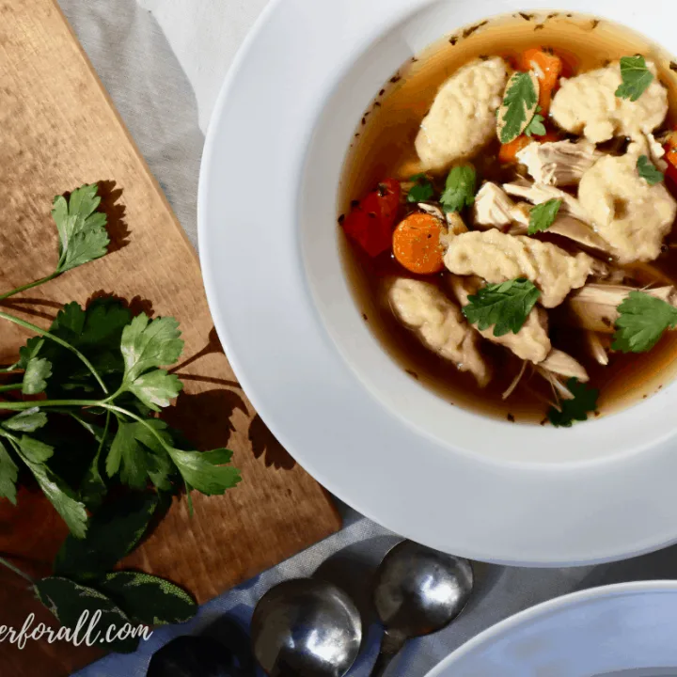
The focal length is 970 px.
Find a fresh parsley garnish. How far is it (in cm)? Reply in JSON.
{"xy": [80, 228], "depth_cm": 33.2}
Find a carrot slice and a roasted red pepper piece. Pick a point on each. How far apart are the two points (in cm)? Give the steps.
Carrot slice: at (543, 73), depth ≈ 35.6 cm
Roasted red pepper piece: at (375, 218), depth ≈ 35.7 cm
Gap in the image plane ≈ 8.2 cm
Depth gap = 35.7 - 35.6 = 0.1 cm
Straight-line distance = sqrt(gap in the image plane^2 + depth gap^2) = sqrt(8.2^2 + 0.1^2) = 8.2 cm
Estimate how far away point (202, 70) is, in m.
0.36
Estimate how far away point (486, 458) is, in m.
0.33
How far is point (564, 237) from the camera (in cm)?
35.4
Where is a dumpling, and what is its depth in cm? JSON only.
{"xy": [607, 108], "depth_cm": 34.4}
